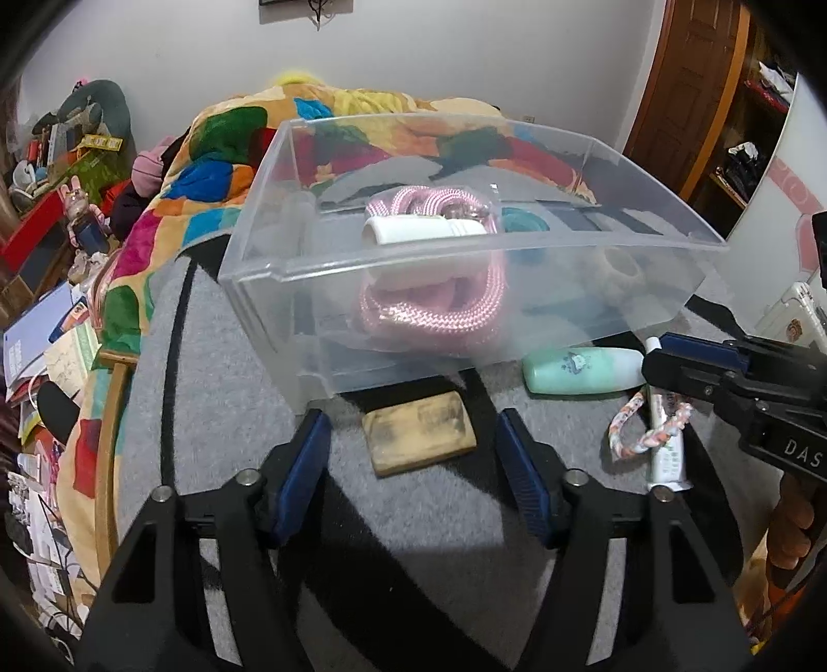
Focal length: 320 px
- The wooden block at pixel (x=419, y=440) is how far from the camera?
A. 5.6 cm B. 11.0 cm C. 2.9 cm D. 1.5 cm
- B.
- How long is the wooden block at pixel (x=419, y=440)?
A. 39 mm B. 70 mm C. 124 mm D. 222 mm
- A.
